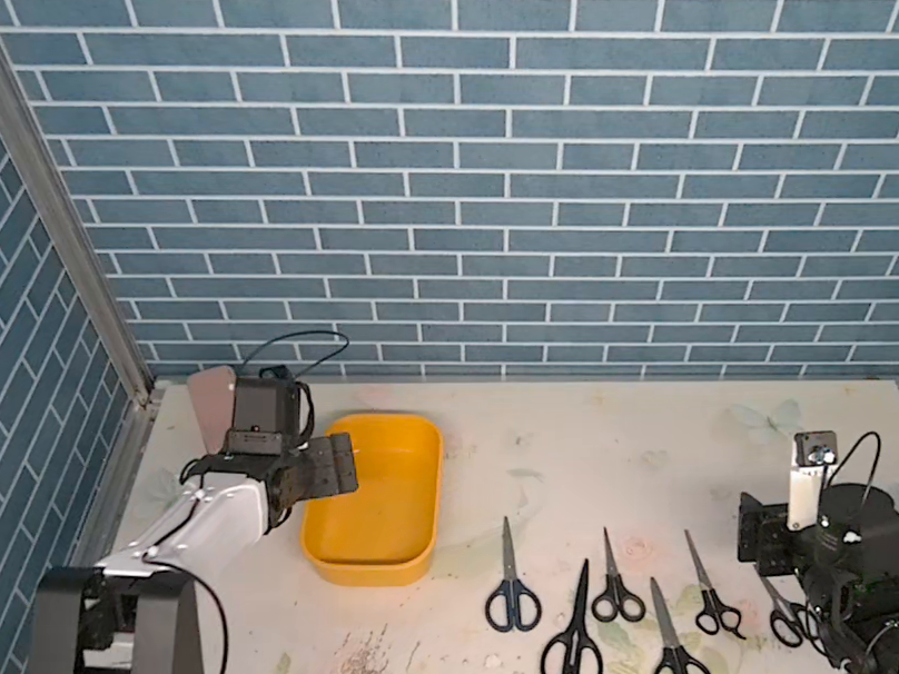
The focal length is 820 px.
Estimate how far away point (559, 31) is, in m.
0.88
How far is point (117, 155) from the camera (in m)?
0.98
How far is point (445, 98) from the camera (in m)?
0.93
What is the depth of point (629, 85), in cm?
92.4
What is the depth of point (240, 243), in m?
1.09
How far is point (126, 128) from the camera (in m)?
0.96
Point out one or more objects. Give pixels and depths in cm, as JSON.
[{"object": "dark blue handled scissors", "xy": [512, 605], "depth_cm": 99.1}, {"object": "large black scissors", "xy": [574, 655], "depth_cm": 94.8}]
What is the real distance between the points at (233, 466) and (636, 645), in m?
0.51
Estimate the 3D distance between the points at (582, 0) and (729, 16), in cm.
15.5
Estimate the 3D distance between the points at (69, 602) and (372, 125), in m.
0.67
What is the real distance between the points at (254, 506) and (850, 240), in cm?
85.2
